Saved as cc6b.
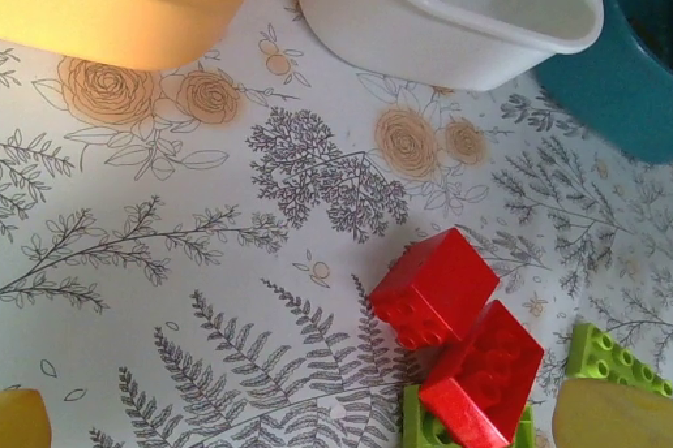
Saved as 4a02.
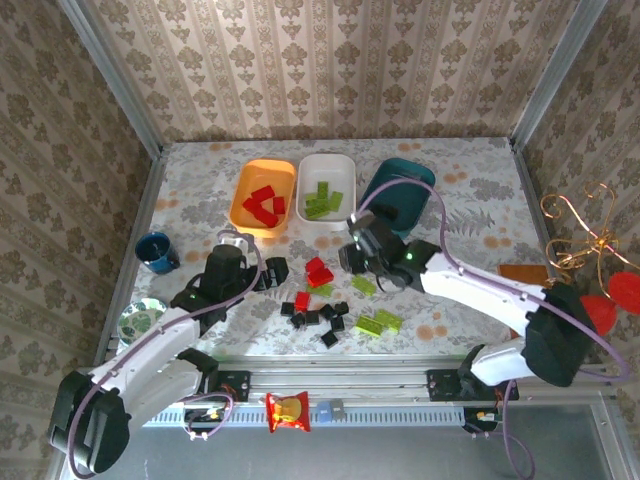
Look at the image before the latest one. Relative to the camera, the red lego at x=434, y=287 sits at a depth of 20.3 centimeters.
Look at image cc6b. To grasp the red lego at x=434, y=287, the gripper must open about 4.6 centimeters.
